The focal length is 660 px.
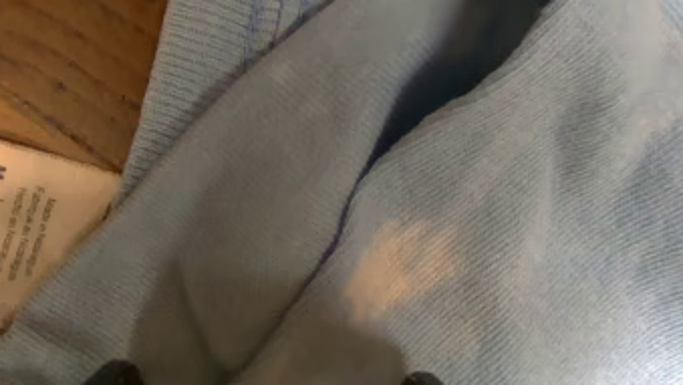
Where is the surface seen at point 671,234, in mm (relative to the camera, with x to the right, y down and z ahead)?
(46, 6, 96)

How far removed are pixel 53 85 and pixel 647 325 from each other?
0.318 ft

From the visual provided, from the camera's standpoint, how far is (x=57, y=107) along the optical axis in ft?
0.320

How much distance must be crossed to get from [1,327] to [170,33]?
0.185 ft

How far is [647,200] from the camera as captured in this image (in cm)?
9.5

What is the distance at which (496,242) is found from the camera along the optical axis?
95 millimetres

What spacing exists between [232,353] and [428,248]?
34 mm

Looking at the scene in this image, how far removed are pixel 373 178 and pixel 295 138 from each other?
1.3 cm

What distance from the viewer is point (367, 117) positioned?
9.5 centimetres

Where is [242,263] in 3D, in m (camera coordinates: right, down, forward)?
(-0.015, 0.010, 0.097)

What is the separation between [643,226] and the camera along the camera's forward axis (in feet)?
0.317

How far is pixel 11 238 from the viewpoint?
10.1 centimetres

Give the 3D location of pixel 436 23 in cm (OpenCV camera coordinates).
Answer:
(1.3, -2.4, 9.5)

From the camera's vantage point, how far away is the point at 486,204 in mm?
93

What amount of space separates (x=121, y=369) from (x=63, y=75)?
0.148 feet

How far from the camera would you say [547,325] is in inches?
3.96

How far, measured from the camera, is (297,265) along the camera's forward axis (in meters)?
0.097
